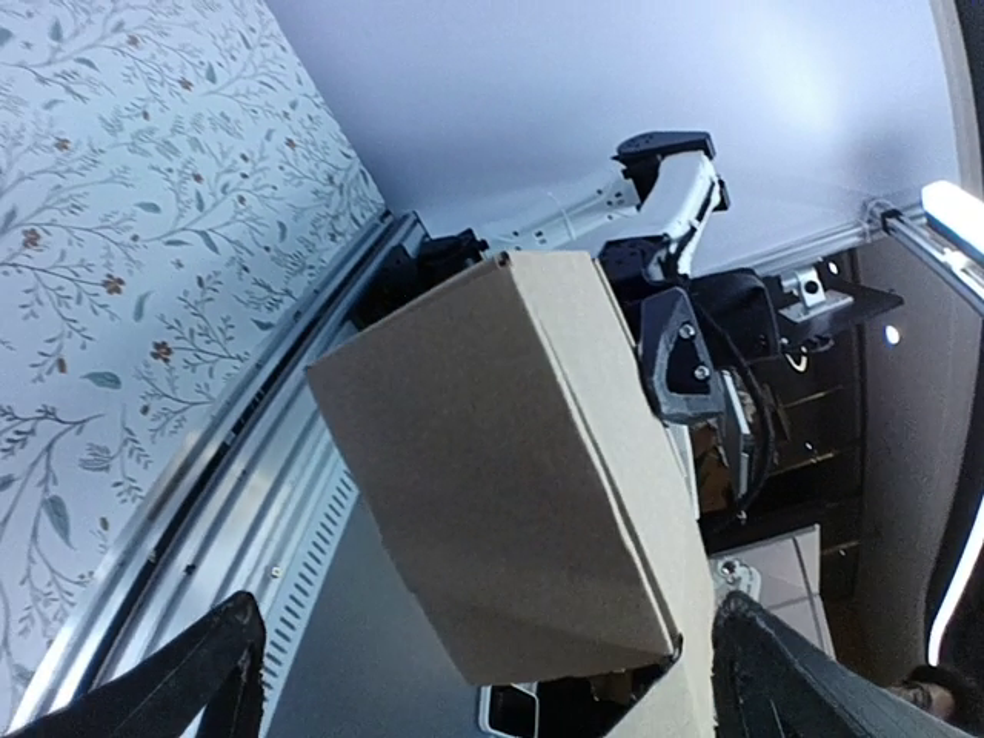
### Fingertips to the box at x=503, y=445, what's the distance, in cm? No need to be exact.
Around 4 cm.

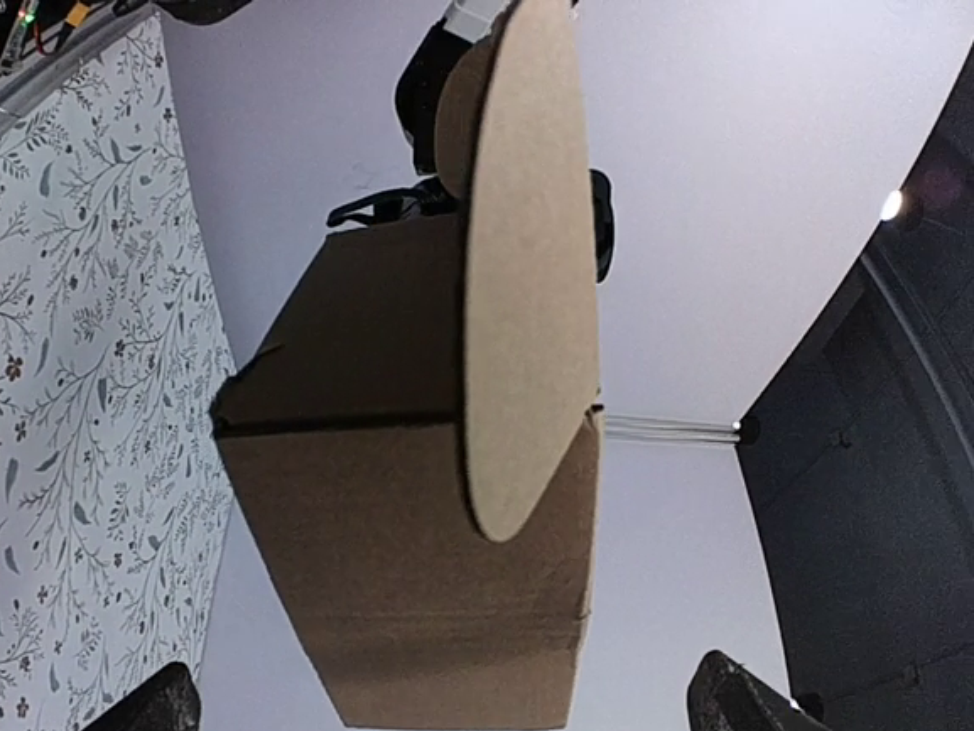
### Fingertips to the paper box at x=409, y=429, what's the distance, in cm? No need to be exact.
Around 5 cm.

